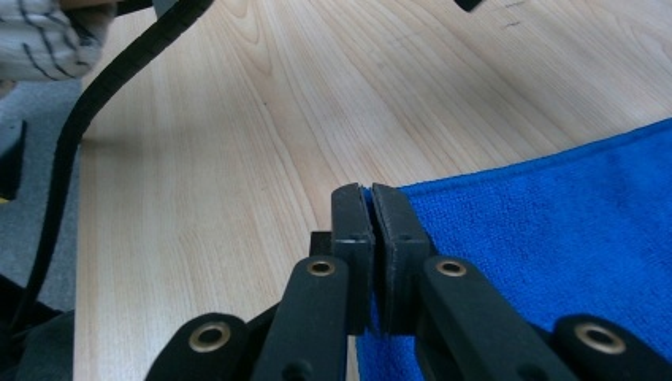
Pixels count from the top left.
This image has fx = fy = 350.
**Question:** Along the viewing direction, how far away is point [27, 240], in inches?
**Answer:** 35.4 in

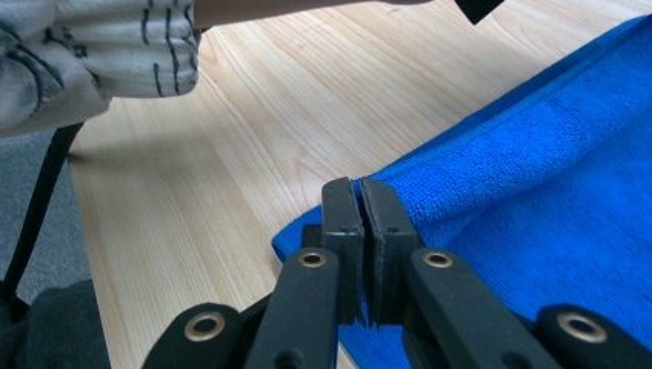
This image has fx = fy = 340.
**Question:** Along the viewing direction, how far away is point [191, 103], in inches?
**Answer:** 10.2 in

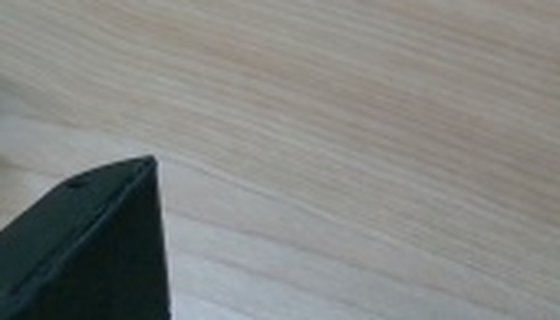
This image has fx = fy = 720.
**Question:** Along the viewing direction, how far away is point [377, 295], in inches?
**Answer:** 5.4 in

